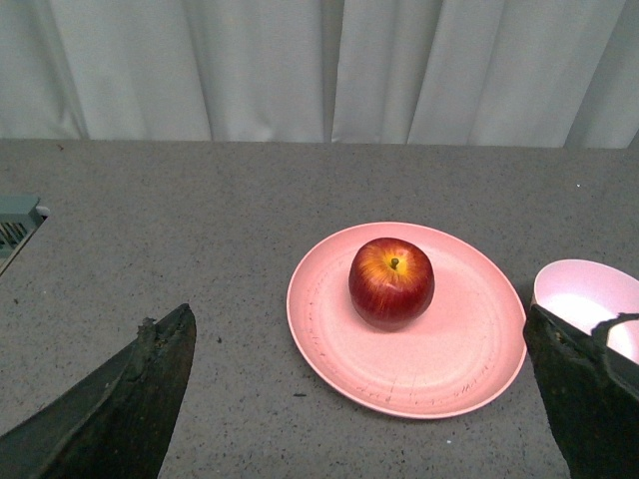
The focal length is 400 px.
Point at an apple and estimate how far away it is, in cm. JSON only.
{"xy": [391, 278], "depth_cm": 34.2}
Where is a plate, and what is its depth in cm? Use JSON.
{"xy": [442, 366], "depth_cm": 35.8}
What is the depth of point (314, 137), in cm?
67.0
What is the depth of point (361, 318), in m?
0.392
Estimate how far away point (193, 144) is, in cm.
66.5
